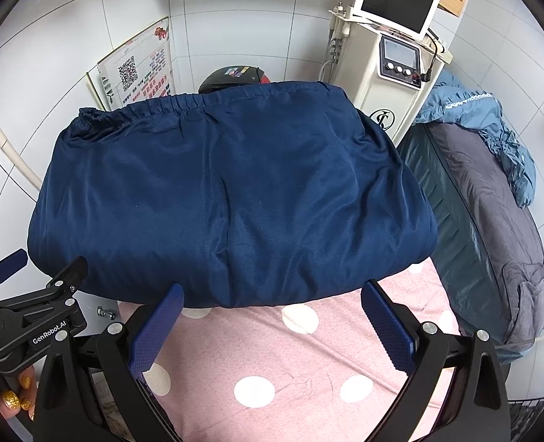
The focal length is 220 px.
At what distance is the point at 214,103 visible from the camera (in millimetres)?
221

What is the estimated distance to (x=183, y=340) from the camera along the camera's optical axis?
35.0 centimetres

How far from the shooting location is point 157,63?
83.0 cm

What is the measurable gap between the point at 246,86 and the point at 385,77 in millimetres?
702

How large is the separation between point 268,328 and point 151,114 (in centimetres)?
38.8

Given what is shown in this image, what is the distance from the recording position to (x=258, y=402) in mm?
305

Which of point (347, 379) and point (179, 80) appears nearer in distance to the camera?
point (347, 379)

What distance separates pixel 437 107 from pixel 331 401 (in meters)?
1.290

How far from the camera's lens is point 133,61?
2.052 ft

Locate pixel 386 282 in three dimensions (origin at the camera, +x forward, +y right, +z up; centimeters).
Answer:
(43.6, 25.6, -13.7)

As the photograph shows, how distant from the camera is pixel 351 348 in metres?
0.366

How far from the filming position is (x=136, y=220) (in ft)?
0.562

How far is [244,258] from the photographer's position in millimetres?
167

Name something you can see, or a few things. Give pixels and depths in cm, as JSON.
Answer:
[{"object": "screen", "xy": [394, 56], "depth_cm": 56.6}, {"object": "QR code", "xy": [127, 73], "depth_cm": 63.3}]

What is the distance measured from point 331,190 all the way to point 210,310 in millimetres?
320

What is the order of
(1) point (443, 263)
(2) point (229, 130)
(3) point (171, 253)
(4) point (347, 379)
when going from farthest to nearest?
1. (1) point (443, 263)
2. (4) point (347, 379)
3. (2) point (229, 130)
4. (3) point (171, 253)

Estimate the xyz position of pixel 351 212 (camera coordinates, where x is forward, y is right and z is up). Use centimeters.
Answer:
(18.7, 7.0, 0.7)

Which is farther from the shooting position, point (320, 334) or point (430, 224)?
point (320, 334)
